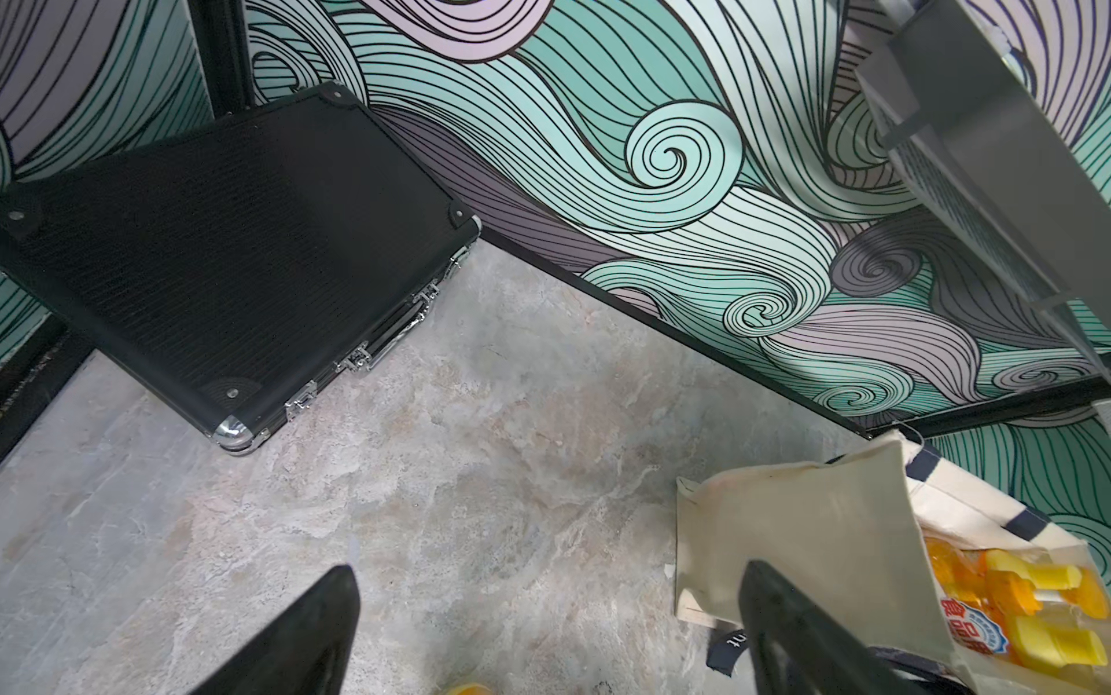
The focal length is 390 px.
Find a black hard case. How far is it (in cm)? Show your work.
Pixel: (241, 253)
Opposite edges: (112, 361), (357, 99)
Span in pixels = sqrt((357 - 112)**2 + (361 - 99)**2) = 359 px
True span ~ 30.0 cm
Depth = focal length * true span / span in pixels = 390 * 30.0 / 359 = 32.6 cm
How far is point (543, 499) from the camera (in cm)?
41.2
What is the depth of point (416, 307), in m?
0.39
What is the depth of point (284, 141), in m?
0.35
